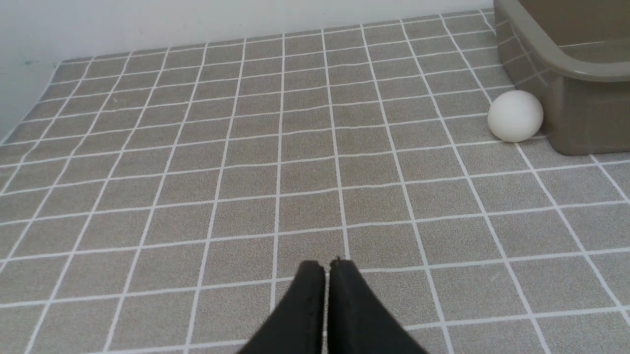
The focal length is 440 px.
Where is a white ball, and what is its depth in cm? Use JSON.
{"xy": [515, 113], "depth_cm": 34.5}
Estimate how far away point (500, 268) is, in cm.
27.2
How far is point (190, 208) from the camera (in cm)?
33.7
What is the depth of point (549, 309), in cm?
24.9
